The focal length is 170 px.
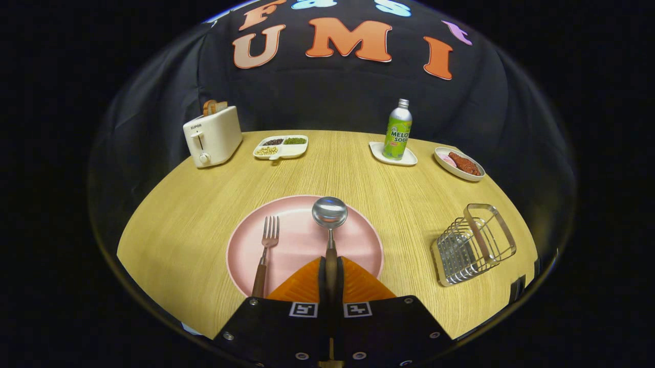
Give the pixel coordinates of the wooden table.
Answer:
(179, 230)

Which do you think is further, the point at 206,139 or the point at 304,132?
the point at 304,132

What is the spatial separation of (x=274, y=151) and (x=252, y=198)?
20.2 centimetres

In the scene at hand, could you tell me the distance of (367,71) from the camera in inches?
19.49

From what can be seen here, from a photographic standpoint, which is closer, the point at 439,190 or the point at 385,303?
the point at 385,303

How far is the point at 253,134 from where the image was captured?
1.931 ft

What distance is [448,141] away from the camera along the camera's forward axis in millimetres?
677

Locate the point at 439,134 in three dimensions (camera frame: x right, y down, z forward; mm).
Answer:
(538, -321, 658)

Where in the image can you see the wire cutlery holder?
[473,245]

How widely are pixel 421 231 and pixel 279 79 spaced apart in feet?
2.62

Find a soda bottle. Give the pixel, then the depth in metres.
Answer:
[397, 130], 0.370 metres

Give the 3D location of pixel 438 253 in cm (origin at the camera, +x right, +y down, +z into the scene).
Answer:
(15.0, 10.0, 18.3)

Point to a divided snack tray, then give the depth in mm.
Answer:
(281, 146), 443 mm

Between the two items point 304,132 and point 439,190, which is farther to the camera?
point 304,132

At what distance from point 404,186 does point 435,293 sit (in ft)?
0.85

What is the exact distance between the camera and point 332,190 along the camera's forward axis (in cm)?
32.4

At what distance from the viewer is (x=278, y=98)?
61.4 centimetres

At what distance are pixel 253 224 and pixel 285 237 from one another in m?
0.05

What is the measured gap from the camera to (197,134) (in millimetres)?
288

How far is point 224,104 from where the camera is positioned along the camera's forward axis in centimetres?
38.0

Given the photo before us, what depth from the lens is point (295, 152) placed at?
42.5cm

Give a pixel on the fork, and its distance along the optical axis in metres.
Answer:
(265, 255), 0.175 metres

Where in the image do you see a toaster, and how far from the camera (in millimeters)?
(212, 135), 321 millimeters
